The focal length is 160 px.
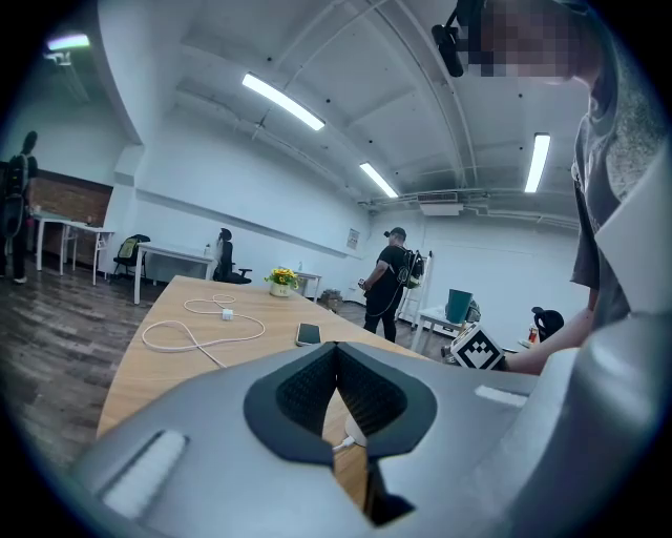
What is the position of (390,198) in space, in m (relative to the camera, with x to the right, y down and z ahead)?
(1.470, -1.781, 3.891)

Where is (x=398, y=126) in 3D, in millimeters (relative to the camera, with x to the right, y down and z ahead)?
(1048, -2274, 2003)

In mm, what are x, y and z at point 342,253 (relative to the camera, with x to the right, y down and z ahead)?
(234, -325, 4427)

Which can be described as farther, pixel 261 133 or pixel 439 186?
pixel 439 186

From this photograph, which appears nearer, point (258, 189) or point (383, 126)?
point (383, 126)

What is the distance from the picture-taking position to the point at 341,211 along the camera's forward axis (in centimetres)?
411.0

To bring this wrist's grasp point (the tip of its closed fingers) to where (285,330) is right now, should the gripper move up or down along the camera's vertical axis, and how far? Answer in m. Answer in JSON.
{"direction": "down", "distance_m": 0.173}

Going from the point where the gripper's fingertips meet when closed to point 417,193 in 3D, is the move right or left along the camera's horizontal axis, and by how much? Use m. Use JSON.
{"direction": "right", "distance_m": 1.791}

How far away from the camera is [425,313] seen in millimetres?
1447

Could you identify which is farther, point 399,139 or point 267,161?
point 267,161

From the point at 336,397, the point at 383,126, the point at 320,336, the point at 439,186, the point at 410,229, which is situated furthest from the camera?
the point at 410,229

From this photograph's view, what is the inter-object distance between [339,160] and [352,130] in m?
0.816

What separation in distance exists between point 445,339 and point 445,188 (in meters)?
3.470

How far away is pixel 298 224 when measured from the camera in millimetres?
3375

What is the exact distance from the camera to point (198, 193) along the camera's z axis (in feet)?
6.656

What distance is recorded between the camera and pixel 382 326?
309.6 centimetres

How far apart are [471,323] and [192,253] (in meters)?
3.371

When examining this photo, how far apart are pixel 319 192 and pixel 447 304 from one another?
3391 millimetres

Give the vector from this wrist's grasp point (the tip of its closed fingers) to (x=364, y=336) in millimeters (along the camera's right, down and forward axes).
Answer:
(120, 249, 521)

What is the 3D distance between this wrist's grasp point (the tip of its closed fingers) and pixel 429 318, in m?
1.628

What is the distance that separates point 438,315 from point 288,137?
3.631m

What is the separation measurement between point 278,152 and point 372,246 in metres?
3.505

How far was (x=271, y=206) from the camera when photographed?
2.912 m

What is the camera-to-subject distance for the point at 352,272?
479.0cm

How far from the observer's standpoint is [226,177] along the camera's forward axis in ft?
7.375

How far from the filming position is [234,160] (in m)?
2.257

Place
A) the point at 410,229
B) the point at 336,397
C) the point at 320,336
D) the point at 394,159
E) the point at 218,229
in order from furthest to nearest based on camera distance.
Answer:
the point at 410,229 → the point at 394,159 → the point at 218,229 → the point at 320,336 → the point at 336,397
